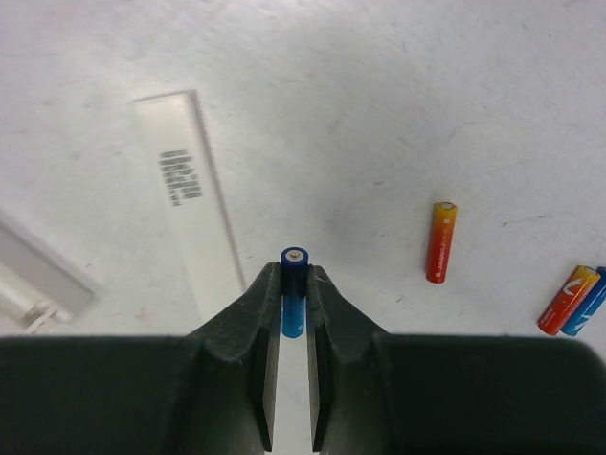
> What distance is the spot at pixel 150,149 from the camera at?
17.0cm.
> What's the camera's distance to the spot at pixel 557,414?
3.0cm.
> Give me the range from the camera to the spot at pixel 508,306.
21.6cm.
> How much farther into the scene does the spot at pixel 575,206 lie than the spot at pixel 546,60?
3.0cm.
> What's the camera's distance to the spot at pixel 185,11?
15.0cm.
> Say the depth of the spot at pixel 391,201.
18.8cm.
